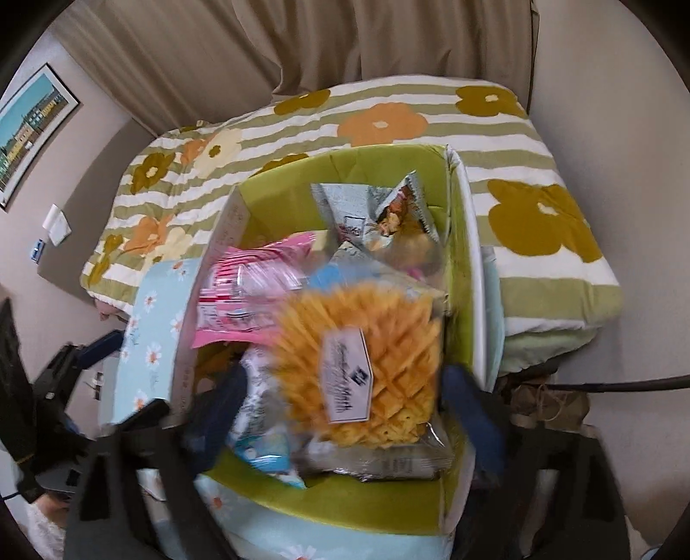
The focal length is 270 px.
Point (170, 158) and point (300, 457): which is further from the camera?
Point (170, 158)
Please verify whether the lens is less than 20 centimetres from point (330, 381).
Yes
How far from the camera would you say point (418, 245) is? Report lengths in cm.
25.0 centimetres
Depth to point (487, 170), please. Report lengths in cm.
53.4 centimetres
